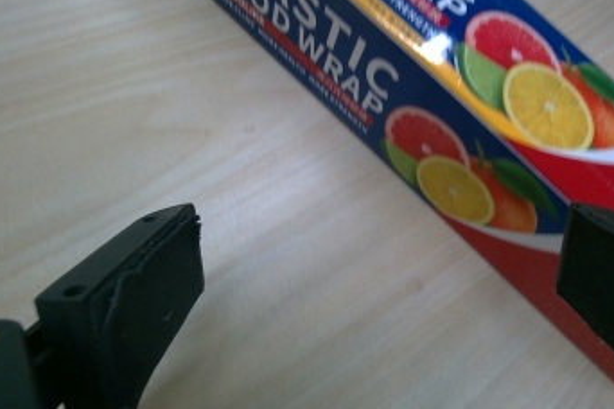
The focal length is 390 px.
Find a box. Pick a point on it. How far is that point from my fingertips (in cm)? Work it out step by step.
Where the fingertips would meet: at (374, 219), depth: about 11.4 cm
Box: at (507, 128), depth: about 10.9 cm
Forward = object depth - fingertip depth = 10.9 - 11.4 = -0.5 cm
Right of the fingertips: about 3.7 cm
Down from the fingertips: about -2.6 cm
Straight-line distance = sqrt(forward^2 + right^2 + down^2) = sqrt((-0.5)^2 + 3.7^2 + (-2.6)^2) = 4.5 cm
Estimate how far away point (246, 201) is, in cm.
13.6
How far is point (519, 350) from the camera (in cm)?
14.3
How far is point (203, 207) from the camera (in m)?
0.132
